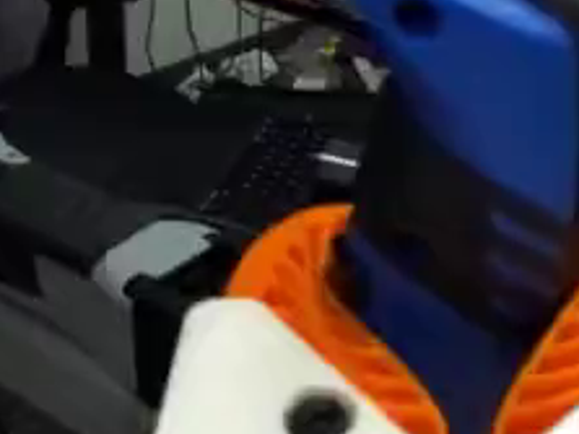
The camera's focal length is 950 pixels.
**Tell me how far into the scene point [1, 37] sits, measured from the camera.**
256.7 centimeters.

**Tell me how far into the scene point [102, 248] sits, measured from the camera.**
44.0 centimeters.

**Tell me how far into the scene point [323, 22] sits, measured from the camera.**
162.2 centimeters.

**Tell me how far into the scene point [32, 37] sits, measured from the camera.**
264.0 centimeters.

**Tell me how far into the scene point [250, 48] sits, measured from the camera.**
335.8 centimeters.

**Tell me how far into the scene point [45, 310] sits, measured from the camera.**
47.3 centimeters.

